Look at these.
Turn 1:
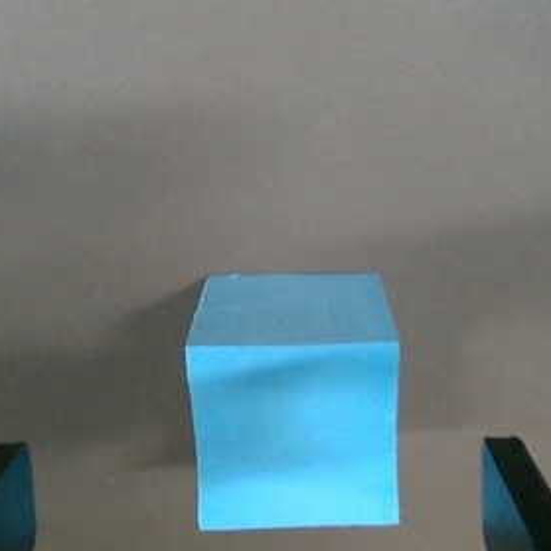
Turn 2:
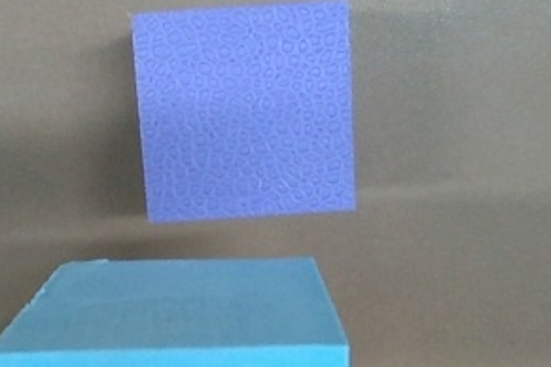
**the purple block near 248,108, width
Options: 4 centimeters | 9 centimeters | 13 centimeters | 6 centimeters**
6 centimeters

